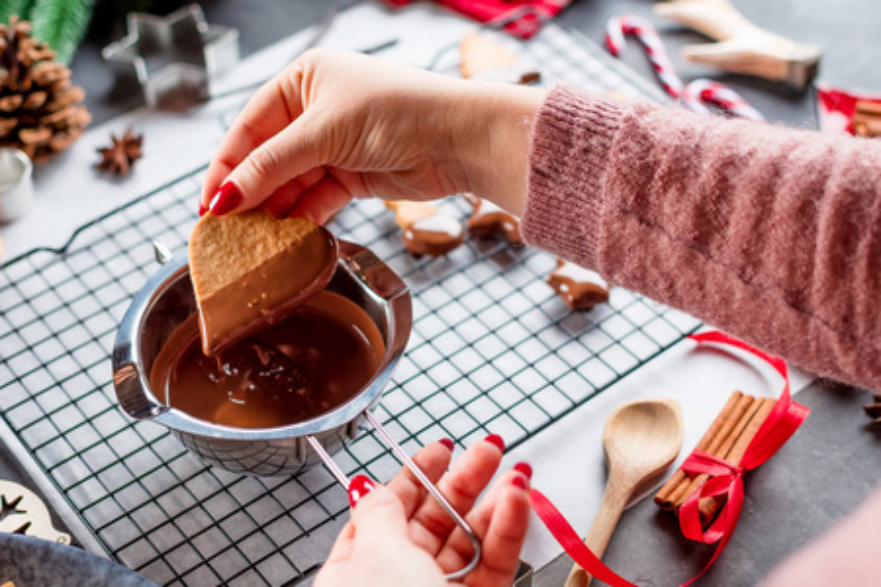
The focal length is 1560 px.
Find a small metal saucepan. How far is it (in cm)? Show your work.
Location: (271, 441)
Edge pixels: (114, 347), (474, 535)
Span in pixels = sqrt((474 - 114)^2 + (535 - 347)^2) = 406 px
Actual span ≈ 18.6 cm
Depth = focal length * actual span / span in pixels = 1560 * 18.6 / 406 = 71.5 cm
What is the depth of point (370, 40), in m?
1.04
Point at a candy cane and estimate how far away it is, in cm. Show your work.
Location: (668, 71)
Edge pixels: (609, 22), (762, 120)
Span in pixels = sqrt((762 - 609)^2 + (120 - 22)^2) = 182 px
Actual span ≈ 11.6 cm
Depth = focal length * actual span / span in pixels = 1560 * 11.6 / 182 = 99.4 cm
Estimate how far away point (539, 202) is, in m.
0.73
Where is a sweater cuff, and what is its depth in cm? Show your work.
Location: (570, 173)
Edge pixels: (560, 255), (580, 90)
Span in pixels = sqrt((580 - 560)^2 + (255 - 90)^2) = 166 px
Actual span ≈ 7.6 cm
Depth = focal length * actual span / span in pixels = 1560 * 7.6 / 166 = 71.4 cm
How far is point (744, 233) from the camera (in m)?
0.67
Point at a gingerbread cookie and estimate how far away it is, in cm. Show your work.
Location: (255, 270)
Edge pixels: (198, 306), (324, 229)
Span in pixels = sqrt((324 - 198)^2 + (306 - 229)^2) = 148 px
Actual span ≈ 7.0 cm
Depth = focal length * actual span / span in pixels = 1560 * 7.0 / 148 = 73.8 cm
